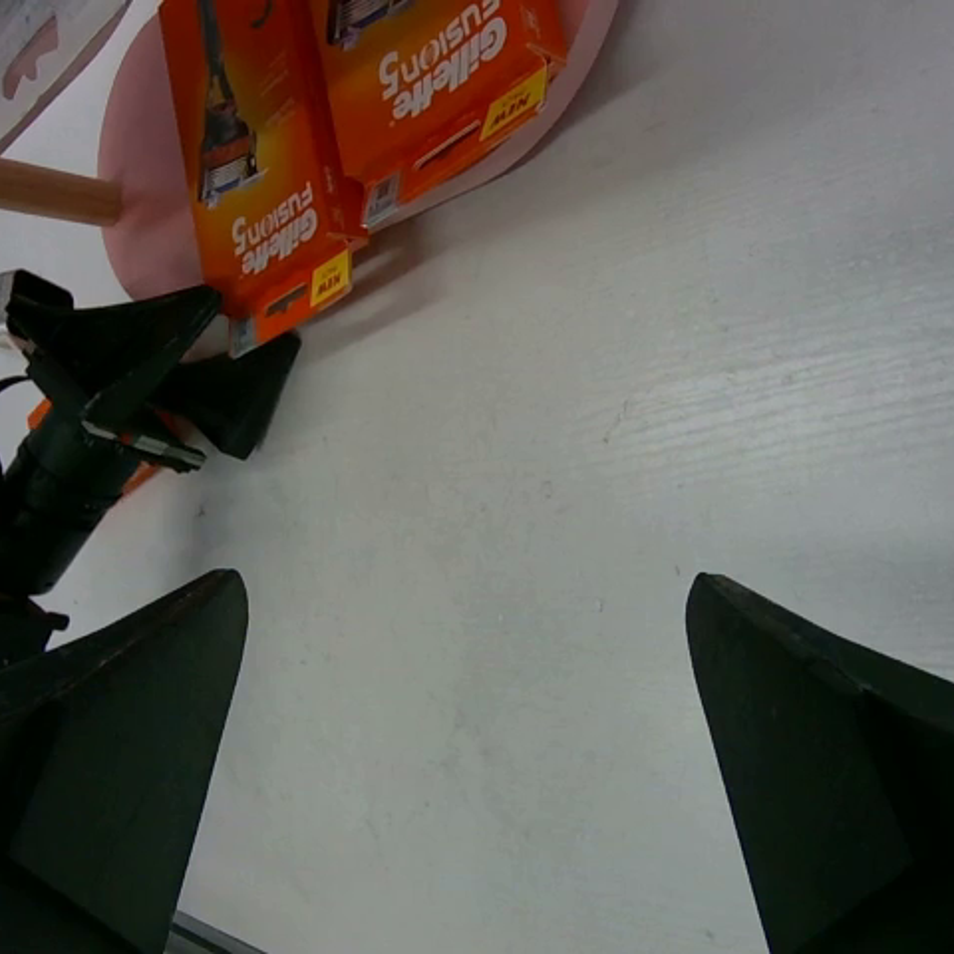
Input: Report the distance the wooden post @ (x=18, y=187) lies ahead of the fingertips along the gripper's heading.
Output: Roughly 34.1 cm.
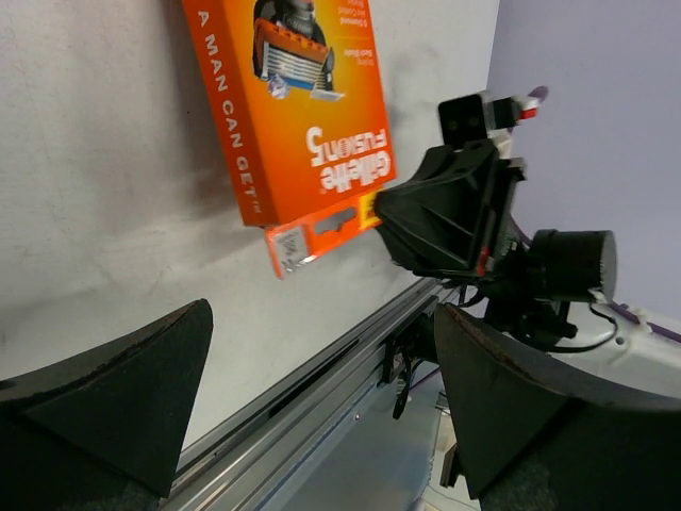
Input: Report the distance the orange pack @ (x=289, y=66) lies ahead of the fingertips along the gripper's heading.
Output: Roughly 8.8 cm.
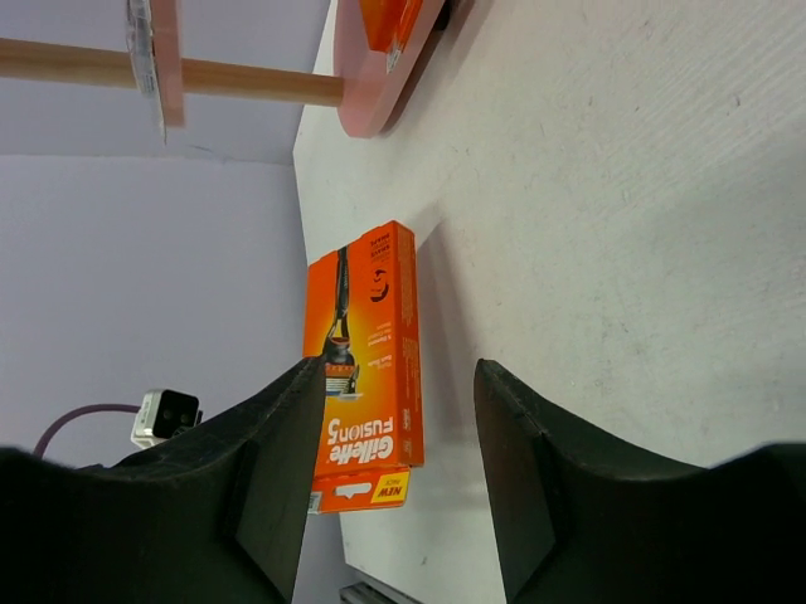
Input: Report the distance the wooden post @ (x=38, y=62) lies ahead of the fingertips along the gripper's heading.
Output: Roughly 32.1 cm.
